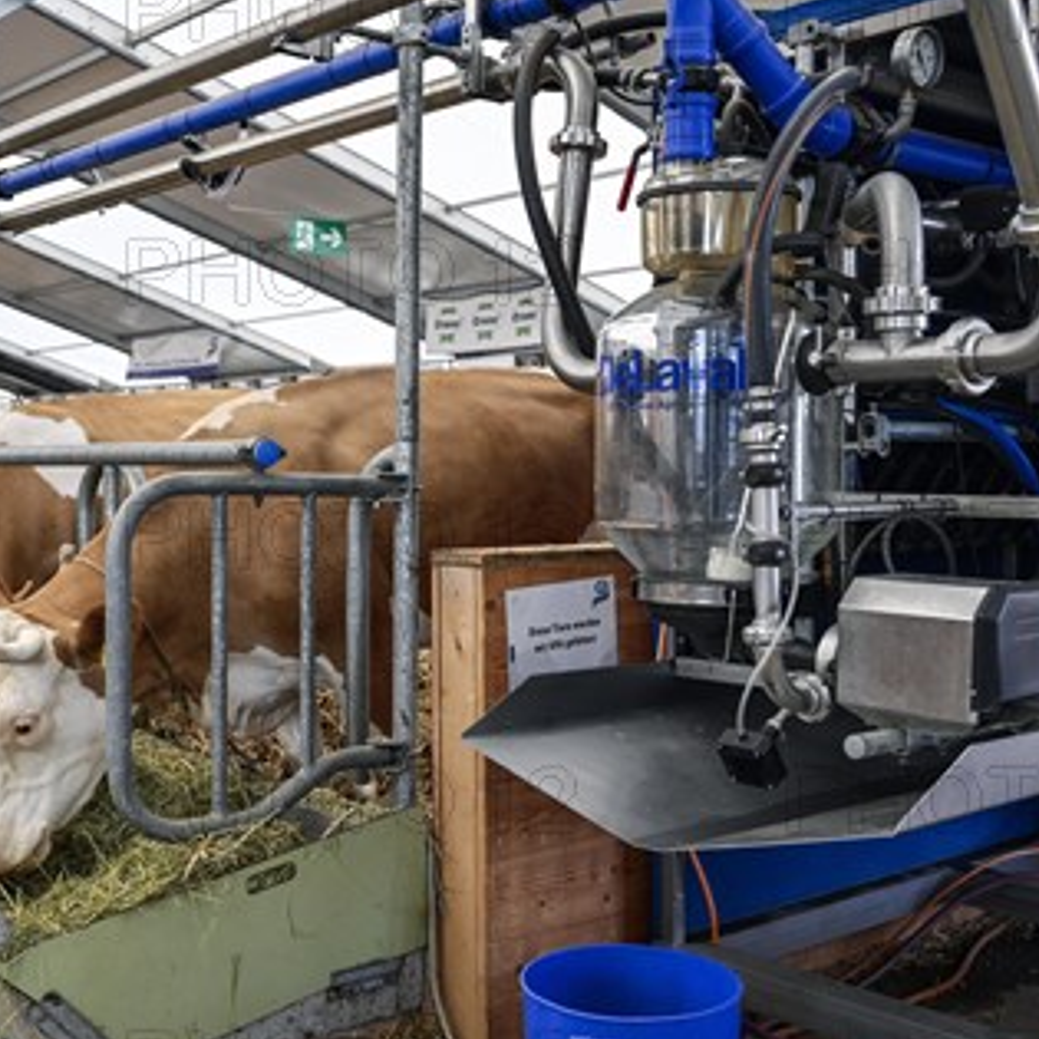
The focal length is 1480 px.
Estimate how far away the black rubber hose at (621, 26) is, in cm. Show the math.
Edges: (567, 40), (666, 17)
Actual size ≈ 17.0 cm
Size in the image = √((666 − 567)² + (40 − 17)²) = 102 px
Distance = focal length × actual size / size in the image = 1480 × 17.0 / 102 = 246.7 cm
